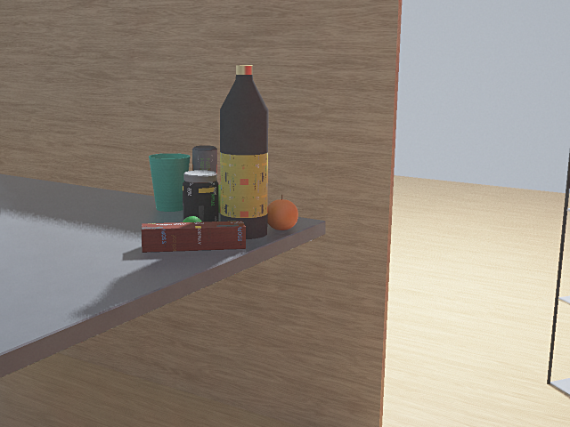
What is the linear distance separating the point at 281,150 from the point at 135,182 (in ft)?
1.684

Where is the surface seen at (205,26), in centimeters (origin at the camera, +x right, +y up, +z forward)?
(-20.9, 49.2, 195.5)

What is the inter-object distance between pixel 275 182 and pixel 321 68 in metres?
0.320

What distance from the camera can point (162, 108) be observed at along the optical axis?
6.815 ft

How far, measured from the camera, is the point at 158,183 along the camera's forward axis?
1.564m

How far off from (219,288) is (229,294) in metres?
0.035

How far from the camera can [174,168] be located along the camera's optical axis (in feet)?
5.084

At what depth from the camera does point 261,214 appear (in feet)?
4.484

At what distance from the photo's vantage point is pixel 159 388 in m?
2.250

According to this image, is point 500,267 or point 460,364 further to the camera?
point 500,267

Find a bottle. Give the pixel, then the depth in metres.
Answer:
(244, 155), 1.327 metres

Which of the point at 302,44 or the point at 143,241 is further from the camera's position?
the point at 302,44

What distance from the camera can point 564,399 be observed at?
7.260 ft

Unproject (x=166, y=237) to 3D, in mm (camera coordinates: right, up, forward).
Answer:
(-201, -42, 1267)

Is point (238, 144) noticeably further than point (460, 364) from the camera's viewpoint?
No

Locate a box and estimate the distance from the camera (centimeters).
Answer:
(192, 236), 127.5 centimeters

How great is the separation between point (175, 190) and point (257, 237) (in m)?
0.281

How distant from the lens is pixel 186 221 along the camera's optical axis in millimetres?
1350

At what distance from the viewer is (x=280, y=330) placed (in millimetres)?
2011
